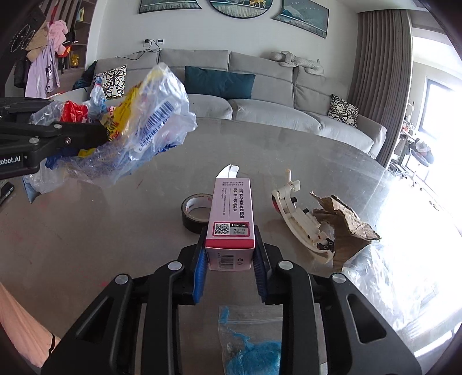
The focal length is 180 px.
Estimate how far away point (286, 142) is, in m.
0.462
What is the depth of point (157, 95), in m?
0.080
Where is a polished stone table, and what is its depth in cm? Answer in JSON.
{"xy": [87, 231], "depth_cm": 14.2}
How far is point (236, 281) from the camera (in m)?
0.134
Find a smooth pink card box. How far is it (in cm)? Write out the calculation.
Location: (231, 215)
Edges: (209, 217), (253, 219)
Size in pixels = sqrt((253 - 209)^2 + (219 - 217)^2) = 44 px
Actual size ≈ 2.7 cm
Distance = focal length * actual size / size in pixels = 180 * 2.7 / 44 = 11.0 cm
